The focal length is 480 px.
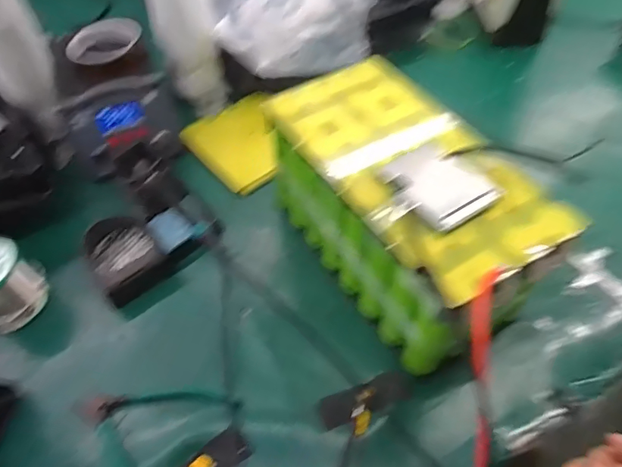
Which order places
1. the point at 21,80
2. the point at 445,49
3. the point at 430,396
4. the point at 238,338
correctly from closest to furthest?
the point at 430,396, the point at 238,338, the point at 21,80, the point at 445,49

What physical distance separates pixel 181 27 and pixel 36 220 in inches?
11.87

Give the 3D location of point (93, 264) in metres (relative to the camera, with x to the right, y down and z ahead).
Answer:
(-0.244, 0.034, 0.528)

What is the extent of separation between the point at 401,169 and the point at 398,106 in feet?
0.346

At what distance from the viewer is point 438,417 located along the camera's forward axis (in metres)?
0.414

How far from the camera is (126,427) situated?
42.8 centimetres

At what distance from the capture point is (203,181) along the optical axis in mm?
589

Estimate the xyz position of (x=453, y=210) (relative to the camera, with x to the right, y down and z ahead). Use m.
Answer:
(0.110, -0.018, 0.370)

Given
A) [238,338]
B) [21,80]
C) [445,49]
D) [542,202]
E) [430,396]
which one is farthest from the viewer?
[445,49]

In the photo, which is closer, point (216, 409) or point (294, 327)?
point (216, 409)

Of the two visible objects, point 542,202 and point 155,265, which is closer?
point 542,202

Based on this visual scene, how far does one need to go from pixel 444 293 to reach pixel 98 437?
0.328 metres

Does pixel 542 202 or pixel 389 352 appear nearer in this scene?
pixel 542 202

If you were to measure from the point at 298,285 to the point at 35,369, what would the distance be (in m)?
0.276

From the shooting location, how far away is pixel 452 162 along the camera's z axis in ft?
1.288

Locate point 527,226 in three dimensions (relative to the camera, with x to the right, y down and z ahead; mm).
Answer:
(166, -6, 370)

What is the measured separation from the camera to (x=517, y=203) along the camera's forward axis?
0.379 metres

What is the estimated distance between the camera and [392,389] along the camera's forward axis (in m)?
0.431

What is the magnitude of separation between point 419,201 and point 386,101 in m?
0.145

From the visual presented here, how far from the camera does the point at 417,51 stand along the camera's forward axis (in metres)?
0.767

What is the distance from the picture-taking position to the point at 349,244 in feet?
1.453

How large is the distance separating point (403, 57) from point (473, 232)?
18.89 inches

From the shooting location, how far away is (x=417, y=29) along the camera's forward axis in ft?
2.524
